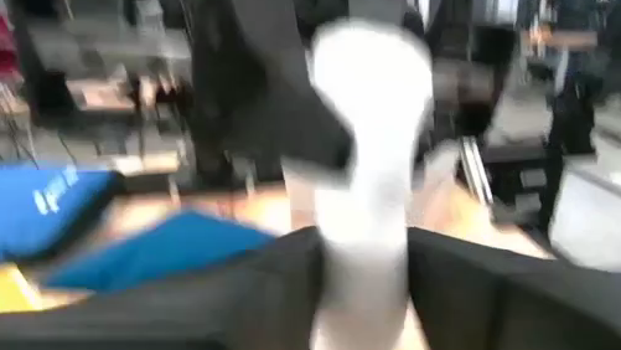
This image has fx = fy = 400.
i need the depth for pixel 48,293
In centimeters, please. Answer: 28.1
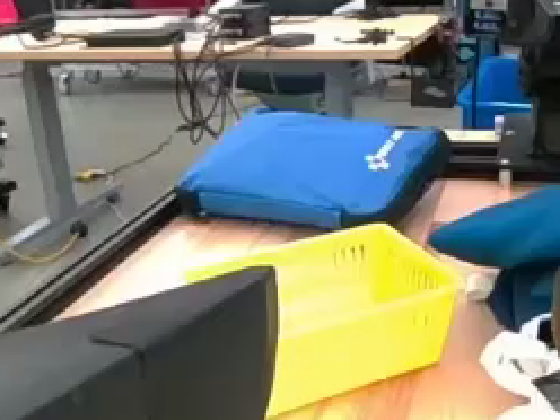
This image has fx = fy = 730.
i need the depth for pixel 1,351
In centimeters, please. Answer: 6.7
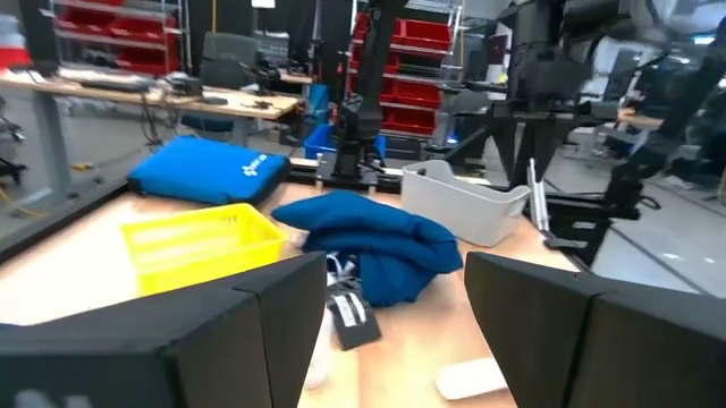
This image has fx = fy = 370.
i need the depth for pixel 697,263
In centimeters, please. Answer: 247.7
